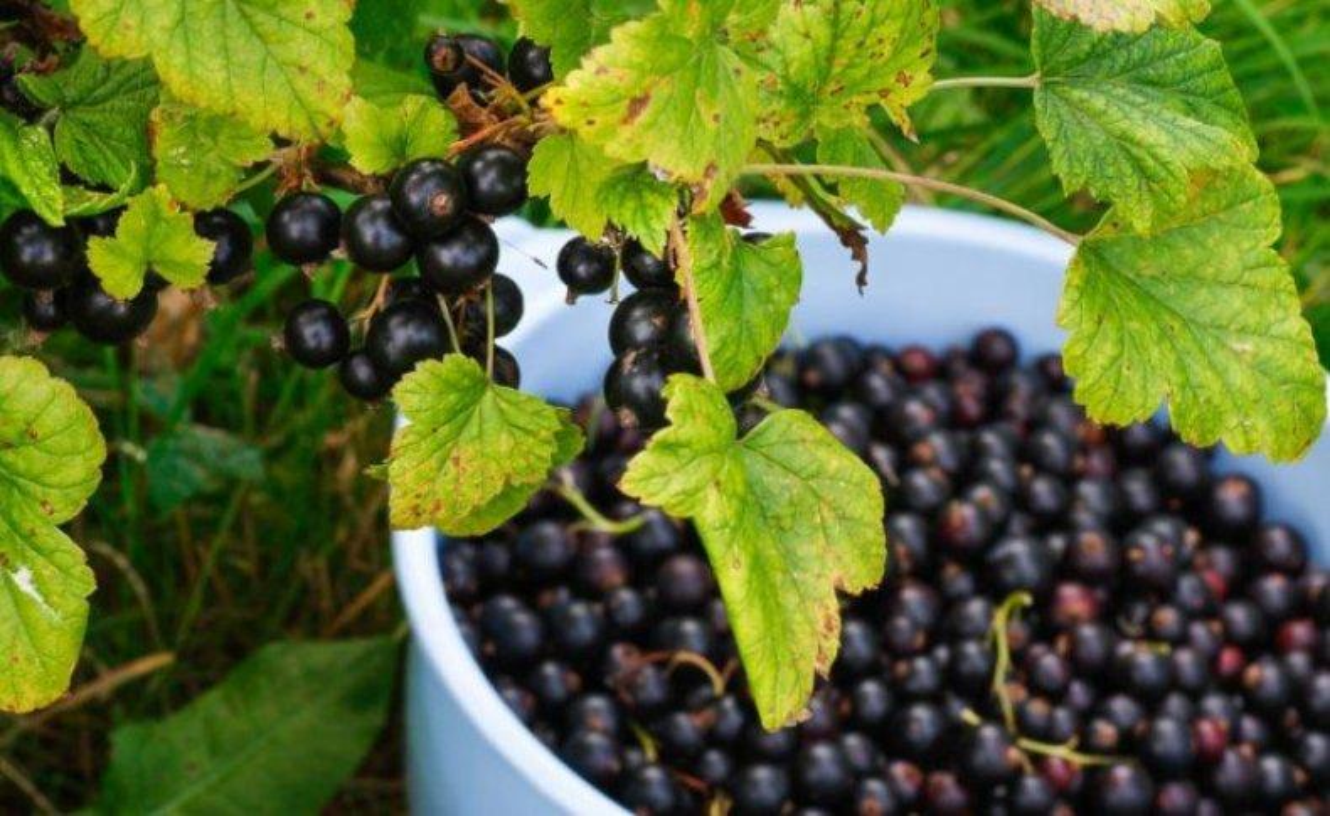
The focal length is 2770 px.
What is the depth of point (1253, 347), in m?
0.438
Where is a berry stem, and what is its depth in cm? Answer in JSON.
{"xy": [920, 184], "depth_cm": 43.3}
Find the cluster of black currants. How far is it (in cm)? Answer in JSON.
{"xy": [396, 239], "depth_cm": 41.4}
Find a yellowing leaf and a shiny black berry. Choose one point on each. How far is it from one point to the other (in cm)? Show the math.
Yellowing leaf: pixel (768, 530), depth ~ 40.7 cm
Shiny black berry: pixel (108, 313), depth ~ 42.9 cm
Difference across the image ~ 10.6 cm
Depth difference = 42.9 - 40.7 = 2.2 cm
Total distance = sqrt(difference across the image**2 + depth difference**2) = sqrt(10.6**2 + 2.2**2) = 10.8 cm
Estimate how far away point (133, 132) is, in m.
0.428
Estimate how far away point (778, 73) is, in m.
0.414
